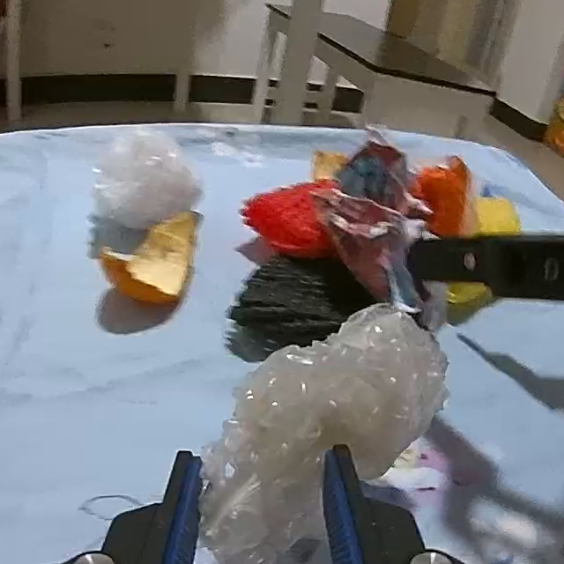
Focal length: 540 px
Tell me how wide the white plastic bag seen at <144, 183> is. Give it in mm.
Probably around 55mm.
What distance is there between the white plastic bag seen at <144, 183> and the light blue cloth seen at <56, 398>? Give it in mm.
Close to 134mm.
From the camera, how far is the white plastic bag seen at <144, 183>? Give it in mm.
284mm from the camera.
